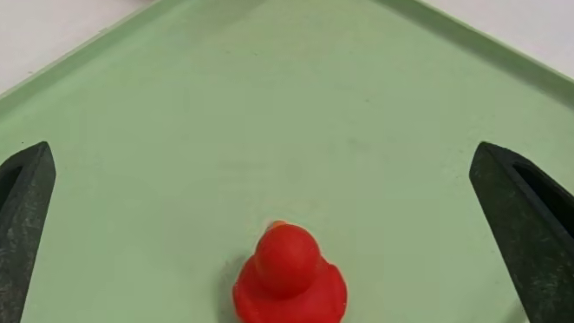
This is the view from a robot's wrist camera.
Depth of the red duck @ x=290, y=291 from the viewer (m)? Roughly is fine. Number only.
0.22
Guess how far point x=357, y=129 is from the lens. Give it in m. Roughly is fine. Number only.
0.31
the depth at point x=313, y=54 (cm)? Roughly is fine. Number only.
34
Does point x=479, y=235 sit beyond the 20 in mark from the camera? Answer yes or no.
no
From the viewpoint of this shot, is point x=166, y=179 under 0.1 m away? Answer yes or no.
no
